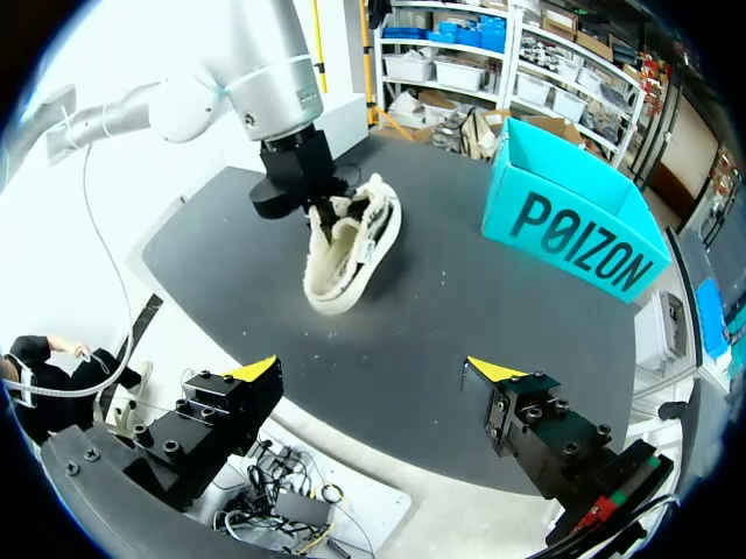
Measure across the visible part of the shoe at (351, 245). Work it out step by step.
True span ≈ 11.9 cm
Endpoints: (308, 218), (379, 262)
Span in the image = √((379 - 308)² + (262 - 218)²) = 84 px
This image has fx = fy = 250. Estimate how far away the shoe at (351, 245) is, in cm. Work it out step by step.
Distance from the camera = focal length · true span / span in the image = 250 · 11.9 / 84 = 35.4 cm
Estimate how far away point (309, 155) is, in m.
0.250
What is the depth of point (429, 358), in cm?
30.6
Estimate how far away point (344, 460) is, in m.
0.765
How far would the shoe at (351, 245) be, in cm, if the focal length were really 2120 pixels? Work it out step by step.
Distance from the camera = focal length · true span / span in the image = 2120 · 11.9 / 84 = 300.3 cm
